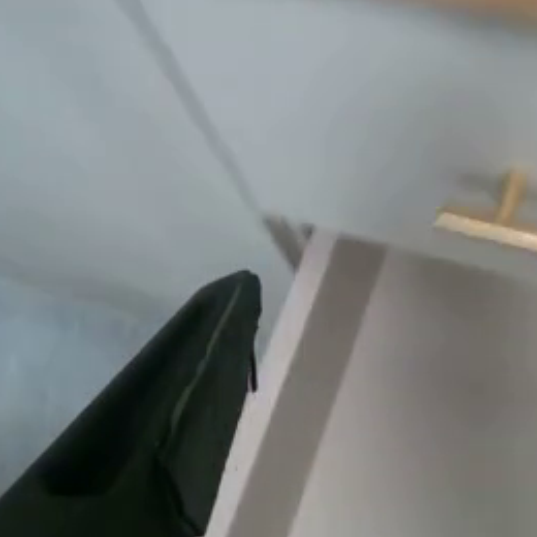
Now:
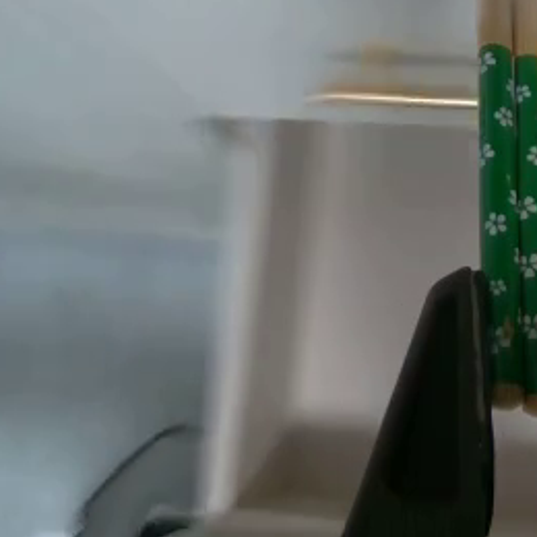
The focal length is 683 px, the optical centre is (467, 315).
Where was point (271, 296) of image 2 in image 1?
[286, 443]
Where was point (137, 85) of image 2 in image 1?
[201, 167]
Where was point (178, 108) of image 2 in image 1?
[240, 203]
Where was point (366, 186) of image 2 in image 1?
[418, 334]
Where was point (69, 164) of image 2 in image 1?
[93, 244]
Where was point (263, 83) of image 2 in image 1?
[352, 193]
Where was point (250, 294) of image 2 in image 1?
[264, 438]
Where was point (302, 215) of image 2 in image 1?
[341, 353]
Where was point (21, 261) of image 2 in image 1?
[9, 337]
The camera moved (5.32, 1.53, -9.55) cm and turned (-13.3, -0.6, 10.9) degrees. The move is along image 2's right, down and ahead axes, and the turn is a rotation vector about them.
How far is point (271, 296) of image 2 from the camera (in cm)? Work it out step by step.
Same point in image 1: (286, 443)
Lens distortion: small
Without the rotation = (286, 443) rotated by (13.3, 0.6, -10.9) degrees = (309, 314)
Shift in x = 309 − 271 = 38 px
Pixels from centre = 309 − 467 = -158 px
Depth = (focal length × move right − pixels from centre × move ahead) / shift = (683 × 5.32 − (-158) × (-9.55)) / 38 = (3633.56 − 1508.9) / 38 = 2124.66 / 38 = 55.9 cm
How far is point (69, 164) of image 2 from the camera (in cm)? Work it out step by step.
Same point in image 1: (93, 244)
Lens distortion: small
Without the rotation = (93, 244) rotated by (13.3, 0.6, -10.9) degrees = (65, 155)
Shift in y = 155 − 164 = -9 px, too small to triangulate
Depth ≈ 61.2 cm
